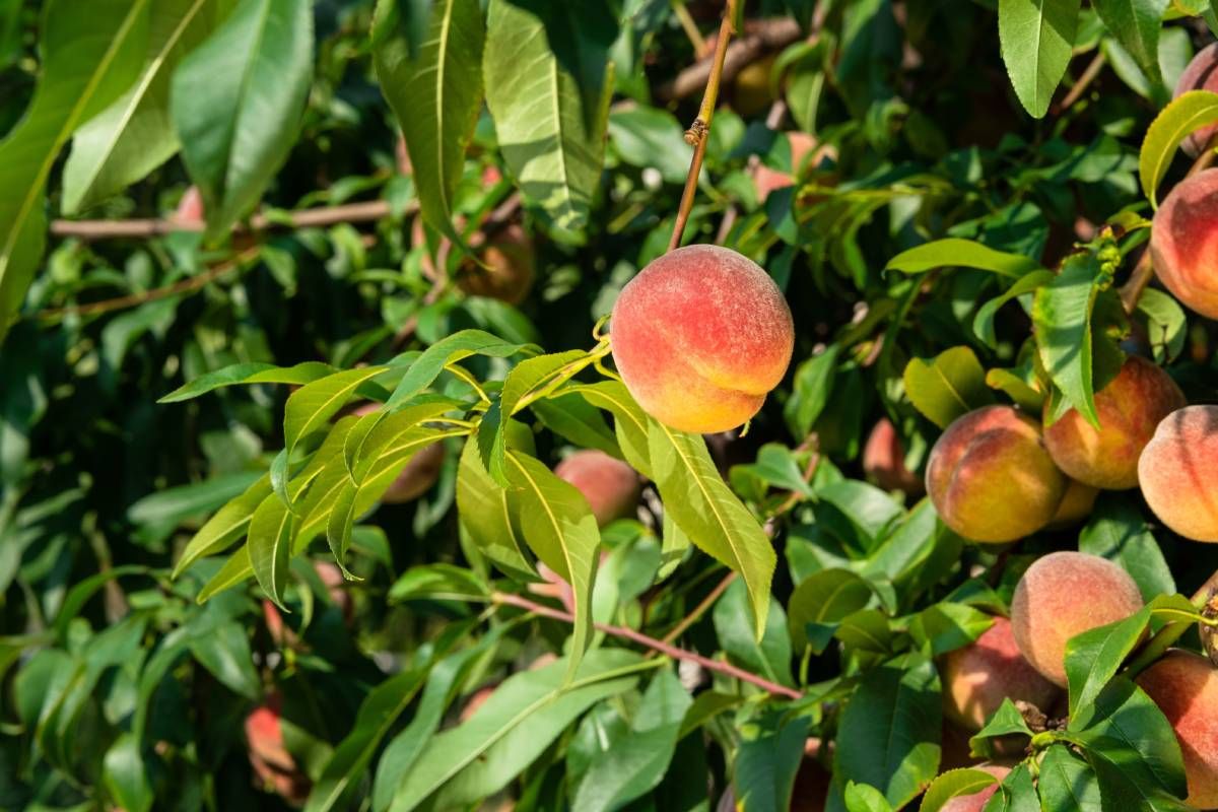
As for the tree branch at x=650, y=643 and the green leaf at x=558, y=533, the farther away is the tree branch.
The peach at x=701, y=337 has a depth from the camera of 663 mm.
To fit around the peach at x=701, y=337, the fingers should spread 62 mm.
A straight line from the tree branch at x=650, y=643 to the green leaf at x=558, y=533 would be 191 mm long.
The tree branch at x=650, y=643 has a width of 5 mm.
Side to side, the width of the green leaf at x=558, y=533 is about 25 mm.
